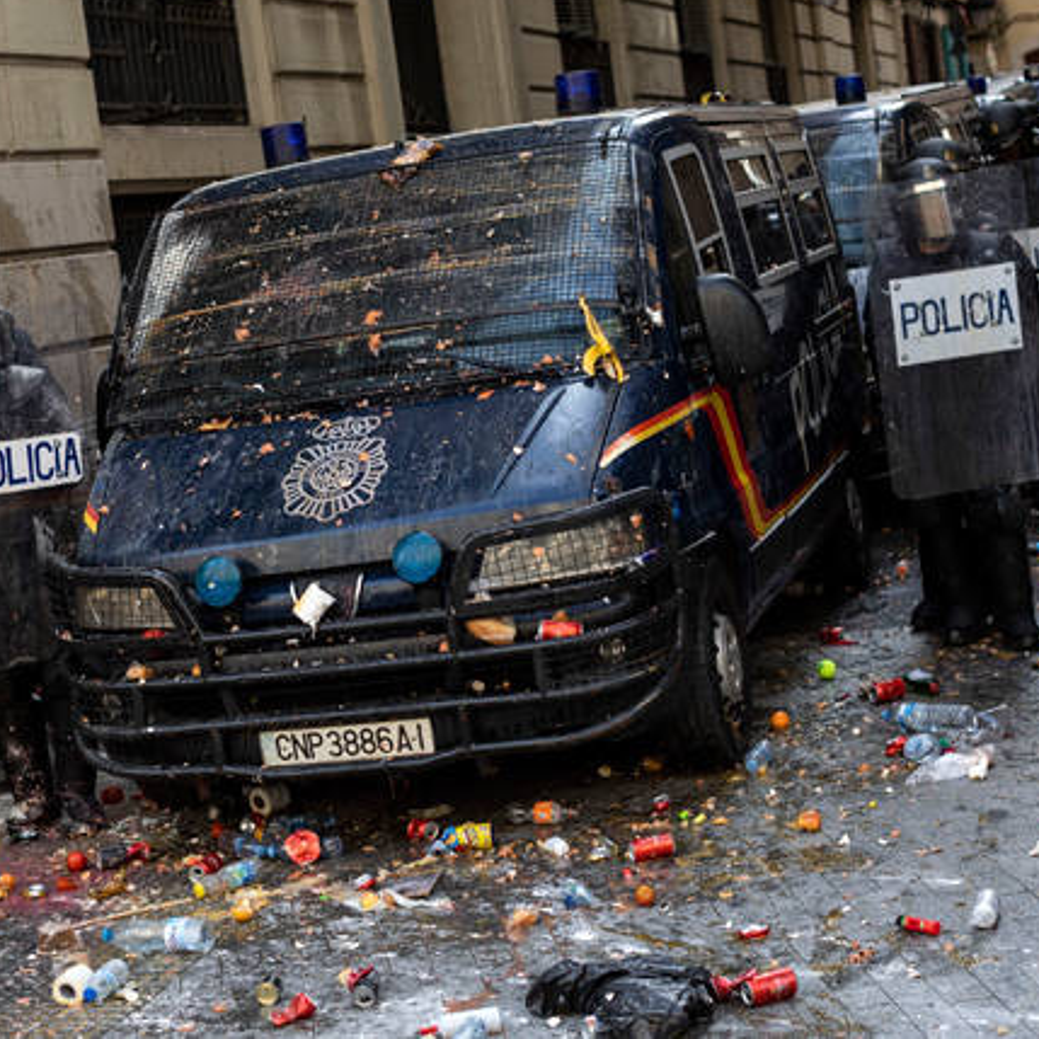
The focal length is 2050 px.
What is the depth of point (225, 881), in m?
6.426
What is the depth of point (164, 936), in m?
5.902
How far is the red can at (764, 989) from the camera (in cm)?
479.3
